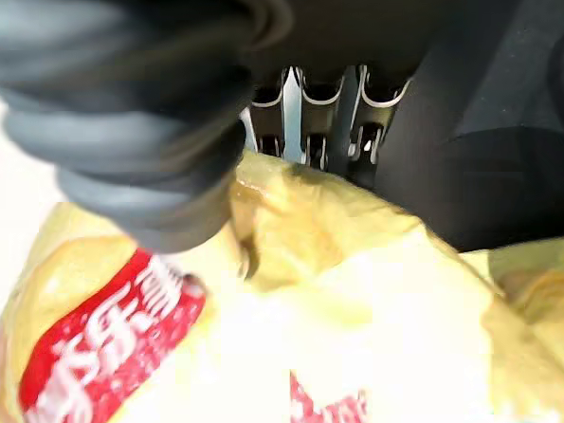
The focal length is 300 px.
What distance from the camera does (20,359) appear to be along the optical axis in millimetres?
83

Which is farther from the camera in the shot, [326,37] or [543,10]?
[543,10]

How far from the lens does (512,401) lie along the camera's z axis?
6.6 centimetres

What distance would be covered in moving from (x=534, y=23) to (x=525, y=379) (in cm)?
15.6

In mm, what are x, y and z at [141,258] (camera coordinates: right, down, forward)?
(-43, 14, 89)

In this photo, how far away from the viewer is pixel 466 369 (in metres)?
0.071

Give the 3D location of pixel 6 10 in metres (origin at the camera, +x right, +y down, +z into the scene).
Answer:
(-0.029, -0.021, 0.031)

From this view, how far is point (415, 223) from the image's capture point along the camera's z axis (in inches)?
3.30

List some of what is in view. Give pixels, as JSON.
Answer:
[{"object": "yellow chip bag", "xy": [291, 332]}]

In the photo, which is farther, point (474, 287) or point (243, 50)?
point (474, 287)

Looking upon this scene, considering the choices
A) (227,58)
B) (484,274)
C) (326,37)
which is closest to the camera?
(227,58)

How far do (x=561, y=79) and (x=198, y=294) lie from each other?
0.579 ft

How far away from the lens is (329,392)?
7.3cm

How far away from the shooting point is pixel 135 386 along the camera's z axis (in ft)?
0.250

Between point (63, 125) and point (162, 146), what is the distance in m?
0.014

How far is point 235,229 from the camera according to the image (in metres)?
0.079

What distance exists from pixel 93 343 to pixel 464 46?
196mm

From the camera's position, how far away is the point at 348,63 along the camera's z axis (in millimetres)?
87
